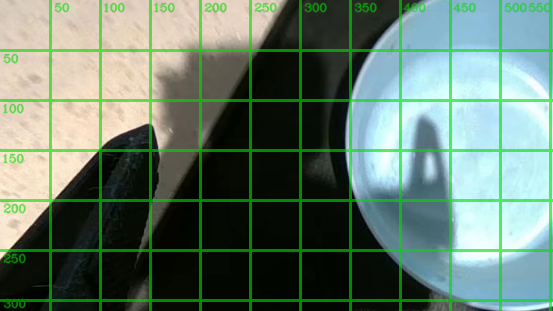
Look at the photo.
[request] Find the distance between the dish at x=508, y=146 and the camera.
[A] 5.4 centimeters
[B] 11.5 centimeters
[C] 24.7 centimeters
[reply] C
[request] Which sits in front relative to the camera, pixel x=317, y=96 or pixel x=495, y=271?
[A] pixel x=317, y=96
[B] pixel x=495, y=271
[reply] B
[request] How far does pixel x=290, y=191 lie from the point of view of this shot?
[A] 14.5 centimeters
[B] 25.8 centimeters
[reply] B
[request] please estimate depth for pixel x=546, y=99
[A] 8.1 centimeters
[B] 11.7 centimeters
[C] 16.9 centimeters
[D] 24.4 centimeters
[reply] D
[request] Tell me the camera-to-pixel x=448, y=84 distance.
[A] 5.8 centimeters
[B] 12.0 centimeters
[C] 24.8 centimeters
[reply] C
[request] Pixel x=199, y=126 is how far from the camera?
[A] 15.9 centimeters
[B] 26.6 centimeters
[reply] B
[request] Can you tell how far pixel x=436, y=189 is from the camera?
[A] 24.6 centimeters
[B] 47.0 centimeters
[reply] A
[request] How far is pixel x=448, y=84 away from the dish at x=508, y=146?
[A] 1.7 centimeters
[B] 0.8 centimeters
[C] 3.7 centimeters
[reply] C
